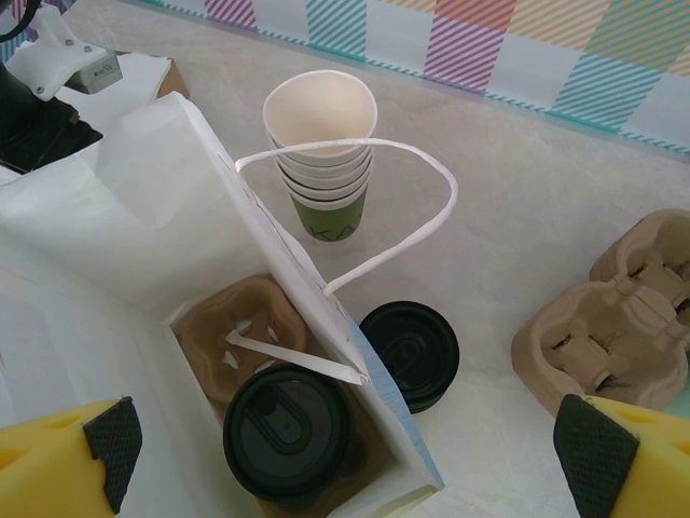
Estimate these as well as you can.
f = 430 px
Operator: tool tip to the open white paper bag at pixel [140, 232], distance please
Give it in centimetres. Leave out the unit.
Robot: 22.0
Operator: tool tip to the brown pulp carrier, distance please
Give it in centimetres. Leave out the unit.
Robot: 34.9
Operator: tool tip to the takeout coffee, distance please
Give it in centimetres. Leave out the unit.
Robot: 20.1
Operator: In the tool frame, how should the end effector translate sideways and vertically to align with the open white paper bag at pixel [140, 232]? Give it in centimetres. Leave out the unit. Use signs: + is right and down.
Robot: -12.7, 2.9
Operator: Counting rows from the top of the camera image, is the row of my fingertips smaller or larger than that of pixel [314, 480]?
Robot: smaller
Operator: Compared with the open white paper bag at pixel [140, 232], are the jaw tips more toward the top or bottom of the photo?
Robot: bottom
